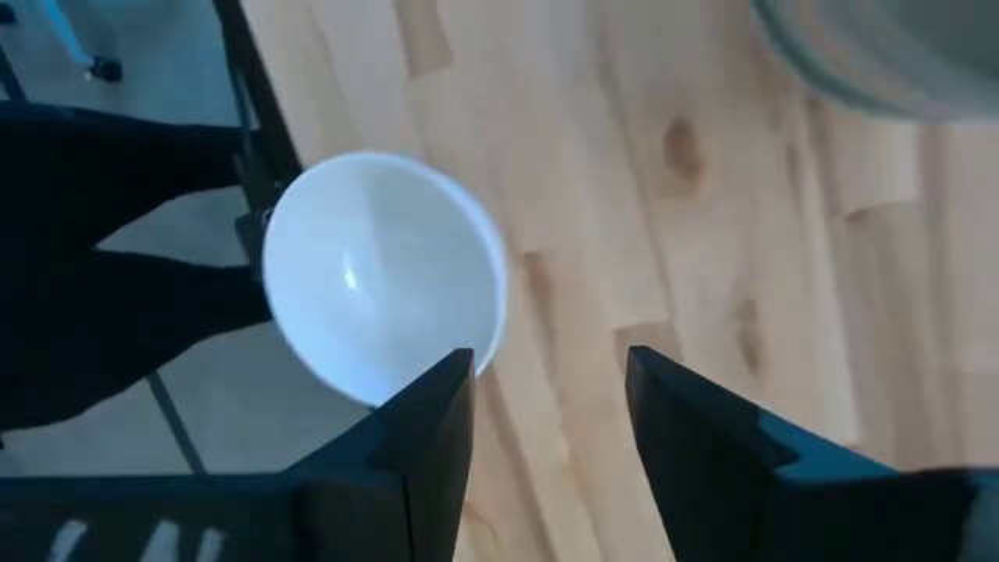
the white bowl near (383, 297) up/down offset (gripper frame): Down: 75 millimetres
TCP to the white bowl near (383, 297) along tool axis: 223 millimetres
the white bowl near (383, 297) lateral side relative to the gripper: Left
